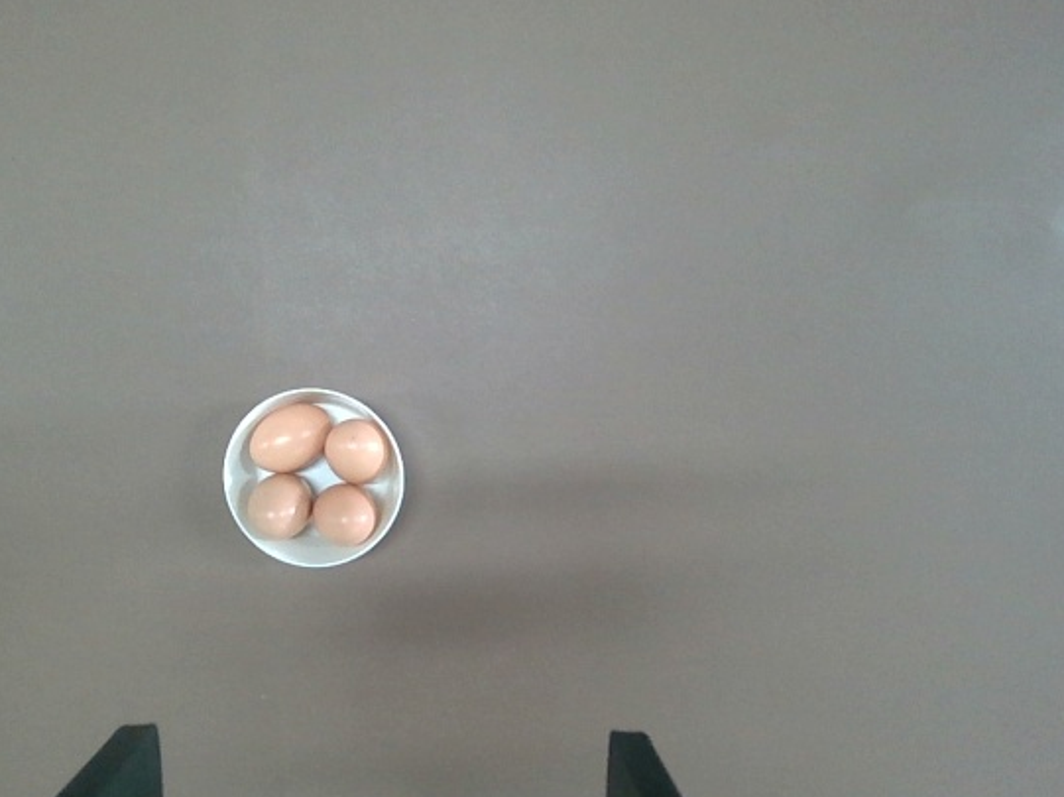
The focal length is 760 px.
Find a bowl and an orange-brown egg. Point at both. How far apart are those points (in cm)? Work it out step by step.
Bowl: at (307, 548), depth ≈ 51.3 cm
Orange-brown egg: at (354, 447), depth ≈ 49.5 cm
Difference in the image plane ≈ 7.5 cm
Depth difference = 51.3 - 49.5 = 1.8 cm
Straight-line distance = √(difference in the image plane² + depth difference²) = √(7.5² + 1.8²) = 7.7 cm
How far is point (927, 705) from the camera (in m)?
0.56
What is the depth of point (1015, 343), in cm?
52.4
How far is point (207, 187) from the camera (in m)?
0.52
